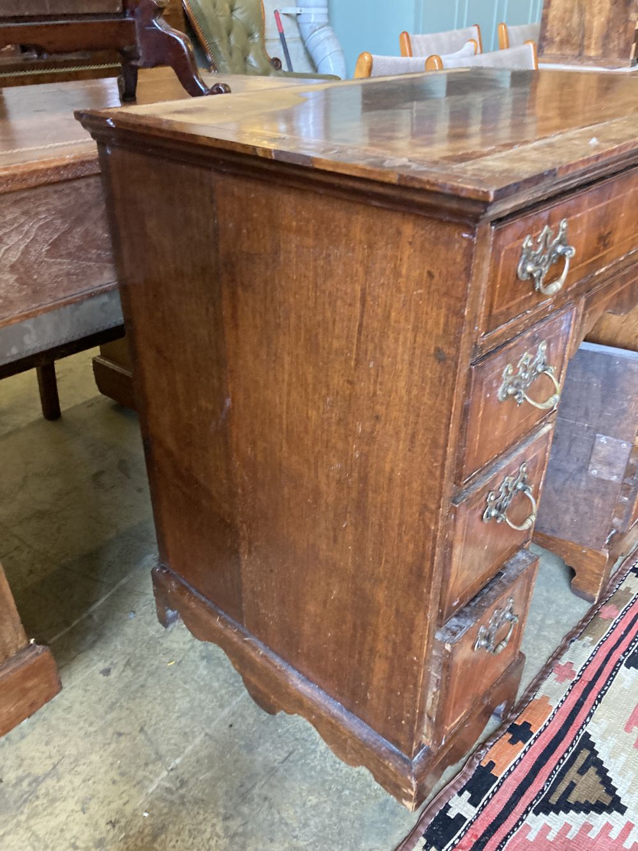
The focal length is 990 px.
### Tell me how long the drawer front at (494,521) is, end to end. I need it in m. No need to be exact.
around 0.25 m

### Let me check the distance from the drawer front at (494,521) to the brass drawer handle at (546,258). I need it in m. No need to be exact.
Somewhere around 0.30 m.

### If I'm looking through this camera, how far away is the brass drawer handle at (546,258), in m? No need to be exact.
Roughly 0.97 m from the viewpoint.

